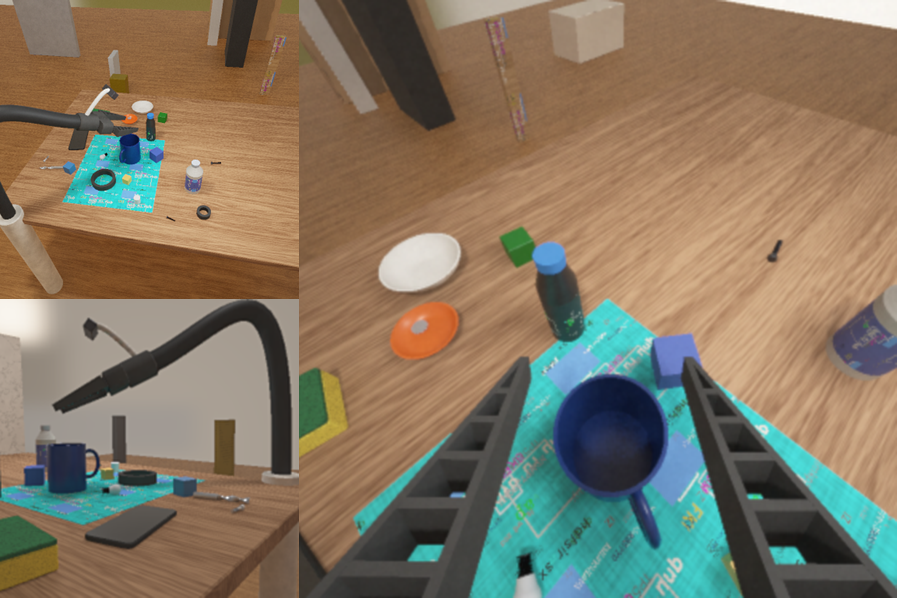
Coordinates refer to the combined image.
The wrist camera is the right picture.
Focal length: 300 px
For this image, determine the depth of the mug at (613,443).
0.312 metres

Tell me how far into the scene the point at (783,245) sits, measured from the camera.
0.464 metres

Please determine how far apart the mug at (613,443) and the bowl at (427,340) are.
0.269 metres

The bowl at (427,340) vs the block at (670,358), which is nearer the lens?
the block

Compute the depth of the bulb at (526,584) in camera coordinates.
0.243 metres

